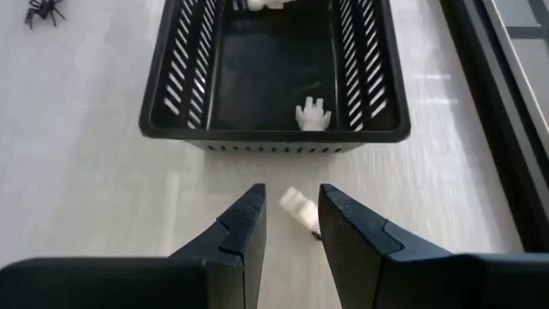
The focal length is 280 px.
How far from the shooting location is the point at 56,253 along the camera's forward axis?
5.90 inches

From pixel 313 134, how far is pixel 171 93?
0.240ft

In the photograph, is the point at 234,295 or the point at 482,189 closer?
the point at 234,295

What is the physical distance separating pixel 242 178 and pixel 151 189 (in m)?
0.053

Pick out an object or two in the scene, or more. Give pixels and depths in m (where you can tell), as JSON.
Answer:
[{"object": "black basket", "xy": [273, 128]}, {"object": "black spider", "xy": [41, 11], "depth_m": 0.209}, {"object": "table", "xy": [92, 171], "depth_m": 0.166}]

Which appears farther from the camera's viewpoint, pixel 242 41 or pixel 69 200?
pixel 242 41

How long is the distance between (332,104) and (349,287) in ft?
0.389

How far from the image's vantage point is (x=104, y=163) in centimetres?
16.8

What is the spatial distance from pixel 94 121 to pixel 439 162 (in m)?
0.216

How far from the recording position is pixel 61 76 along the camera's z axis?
0.622ft

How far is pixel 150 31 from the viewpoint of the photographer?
8.04 inches

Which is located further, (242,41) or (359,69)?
(242,41)

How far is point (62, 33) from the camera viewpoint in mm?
203

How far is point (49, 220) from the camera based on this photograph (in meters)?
0.156

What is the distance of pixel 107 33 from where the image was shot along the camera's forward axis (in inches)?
8.01

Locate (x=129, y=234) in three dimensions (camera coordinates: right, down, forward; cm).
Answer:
(-8.0, 4.4, 15.4)

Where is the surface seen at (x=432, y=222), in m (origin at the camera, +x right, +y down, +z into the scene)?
(0.088, 0.038, 0.157)

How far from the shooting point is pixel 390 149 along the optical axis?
0.565ft
